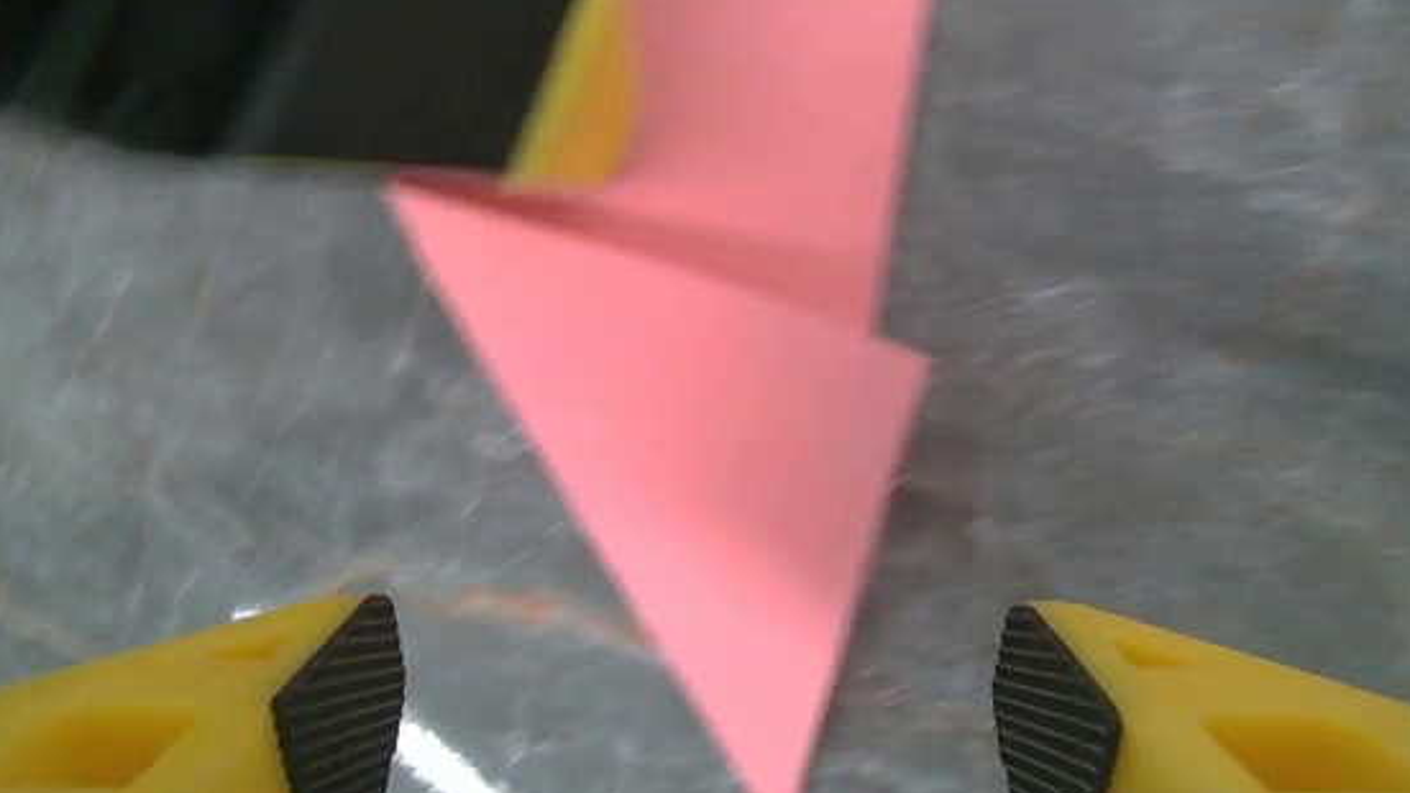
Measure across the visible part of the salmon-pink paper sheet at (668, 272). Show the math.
Physical span ≈ 10.4 cm
Endpoints: (394, 208), (872, 320)
Span in the image = √((872 − 394)² + (320 − 208)²) = 491 px
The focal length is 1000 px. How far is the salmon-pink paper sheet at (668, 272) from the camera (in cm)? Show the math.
Distance = focal length × physical span / span in the image = 1000 × 10.4 / 491 = 21.2 cm
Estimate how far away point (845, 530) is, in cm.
18.4
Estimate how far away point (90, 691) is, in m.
0.07
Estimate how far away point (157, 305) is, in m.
0.22
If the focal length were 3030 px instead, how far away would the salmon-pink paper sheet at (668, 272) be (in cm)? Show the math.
Distance = focal length × physical span / span in the image = 3030 × 10.4 / 491 = 64.2 cm
